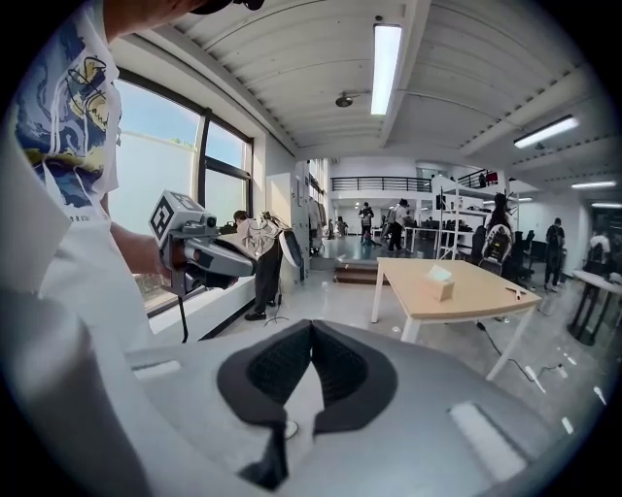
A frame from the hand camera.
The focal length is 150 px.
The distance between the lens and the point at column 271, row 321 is 1.6 m.
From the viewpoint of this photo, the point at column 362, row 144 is 2.6 m away.
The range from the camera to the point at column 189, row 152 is 1.2 m.
